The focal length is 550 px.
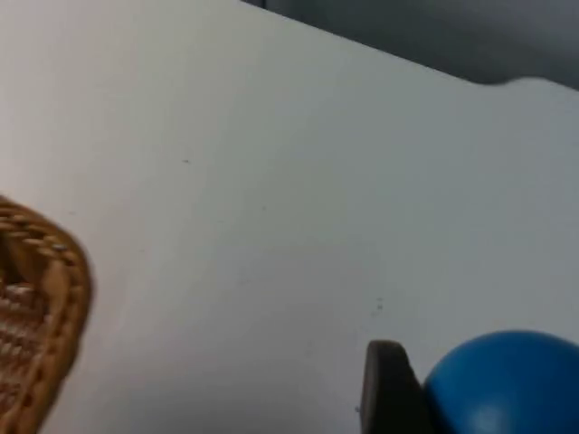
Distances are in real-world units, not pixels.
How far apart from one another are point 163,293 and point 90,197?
0.336ft

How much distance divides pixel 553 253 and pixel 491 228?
0.051 m

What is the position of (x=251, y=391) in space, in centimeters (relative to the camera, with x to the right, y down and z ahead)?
(-2.7, 11.6, 40.5)

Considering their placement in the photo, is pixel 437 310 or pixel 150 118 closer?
pixel 437 310

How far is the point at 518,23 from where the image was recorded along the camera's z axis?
0.515 metres

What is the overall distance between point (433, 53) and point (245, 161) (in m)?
0.258

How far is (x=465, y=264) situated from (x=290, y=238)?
0.140 meters

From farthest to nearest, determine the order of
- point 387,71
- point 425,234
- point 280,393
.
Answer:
point 387,71 > point 425,234 > point 280,393

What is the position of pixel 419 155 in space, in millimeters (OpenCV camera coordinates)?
(111, -66, 471)

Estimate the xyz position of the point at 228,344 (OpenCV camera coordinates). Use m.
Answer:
(-0.045, 0.085, 0.415)

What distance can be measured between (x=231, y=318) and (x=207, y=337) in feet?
0.073

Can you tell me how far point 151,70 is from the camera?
1.616 feet

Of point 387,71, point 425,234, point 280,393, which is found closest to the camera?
point 280,393

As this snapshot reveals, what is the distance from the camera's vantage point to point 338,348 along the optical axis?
416mm

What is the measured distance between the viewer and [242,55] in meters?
0.499

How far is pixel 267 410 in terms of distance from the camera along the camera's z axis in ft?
1.314

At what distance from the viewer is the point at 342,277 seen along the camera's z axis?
435 millimetres

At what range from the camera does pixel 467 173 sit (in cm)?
46.6

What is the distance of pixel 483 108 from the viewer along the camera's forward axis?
1.596 ft

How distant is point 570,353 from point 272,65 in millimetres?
443

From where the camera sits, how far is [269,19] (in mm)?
513

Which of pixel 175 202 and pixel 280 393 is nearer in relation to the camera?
pixel 280 393

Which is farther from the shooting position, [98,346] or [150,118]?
[150,118]
